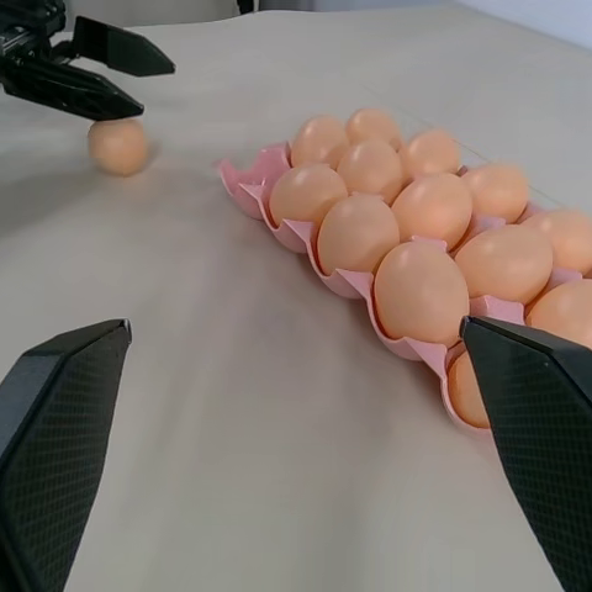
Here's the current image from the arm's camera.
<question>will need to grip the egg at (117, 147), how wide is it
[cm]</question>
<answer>Approximately 4.3 cm.</answer>
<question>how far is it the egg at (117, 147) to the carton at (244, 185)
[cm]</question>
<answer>Approximately 10.1 cm.</answer>
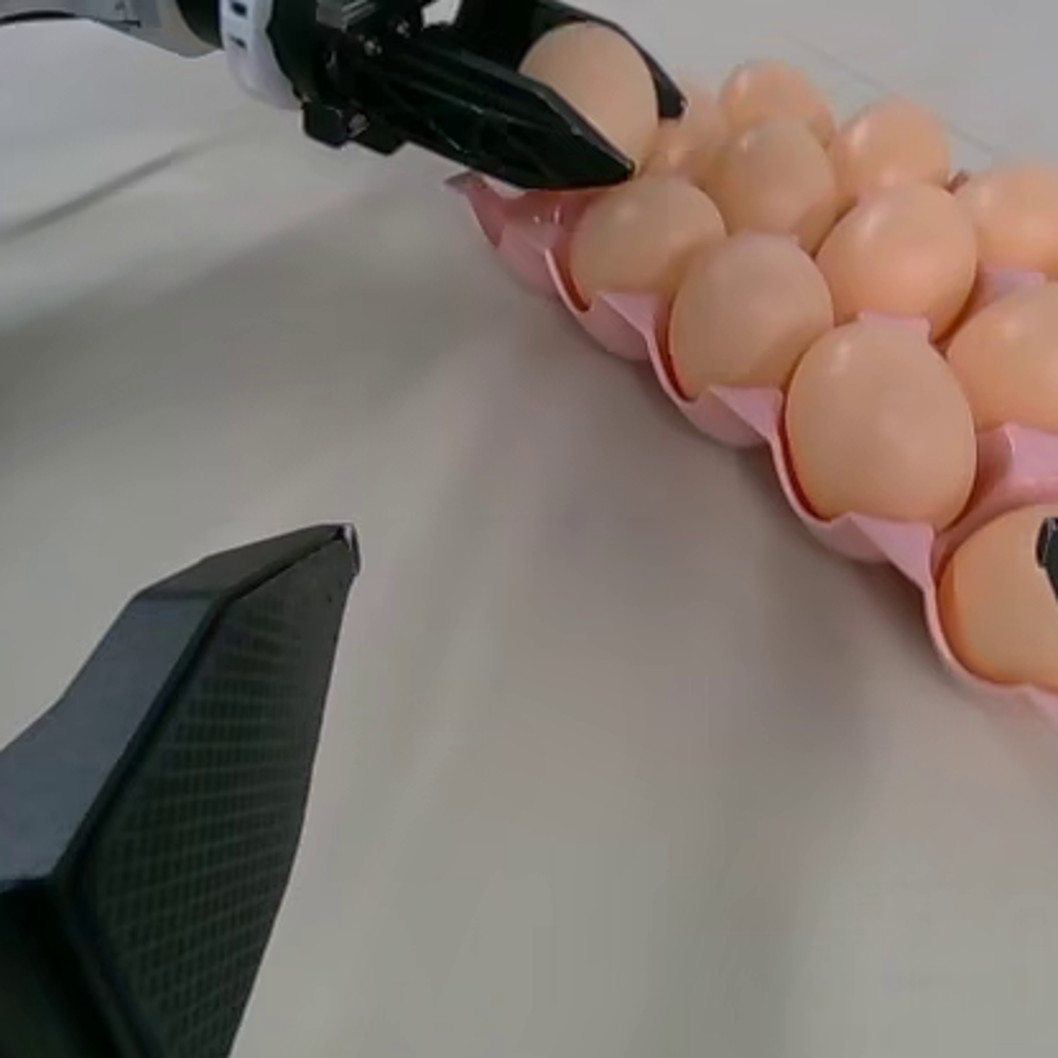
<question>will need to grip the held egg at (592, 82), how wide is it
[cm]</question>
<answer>Approximately 3.7 cm.</answer>
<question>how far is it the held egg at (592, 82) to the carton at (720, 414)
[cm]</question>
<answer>Approximately 9.6 cm.</answer>
